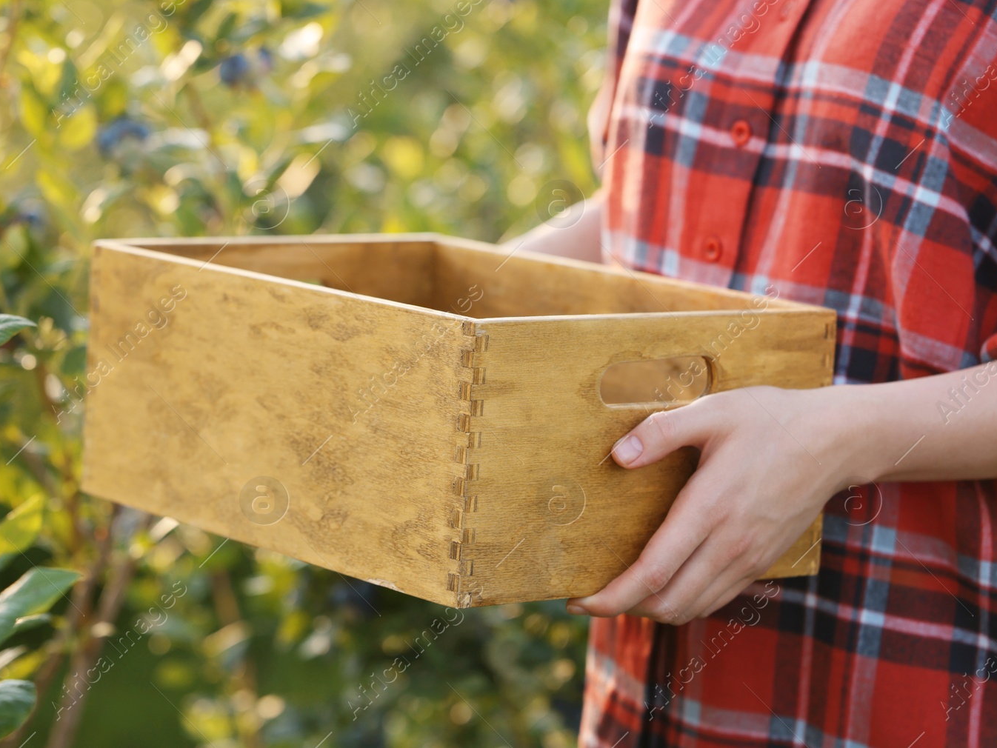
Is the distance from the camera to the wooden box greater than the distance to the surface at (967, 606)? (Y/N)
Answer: N.
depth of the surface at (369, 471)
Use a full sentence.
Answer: The distance between the lens and the surface at (369, 471) is 850 mm.
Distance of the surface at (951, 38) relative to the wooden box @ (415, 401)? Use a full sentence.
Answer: Between the wooden box @ (415, 401) and the surface at (951, 38), the distance is 387 mm.
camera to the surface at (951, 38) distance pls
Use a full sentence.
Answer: The camera is separated from the surface at (951, 38) by 943 mm.
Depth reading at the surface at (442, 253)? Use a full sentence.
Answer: Seen from the camera, the surface at (442, 253) lies at a depth of 1134 mm.
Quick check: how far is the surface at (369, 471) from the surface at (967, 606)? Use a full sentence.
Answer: A string stretched from the surface at (369, 471) to the surface at (967, 606) would measure 375 mm.
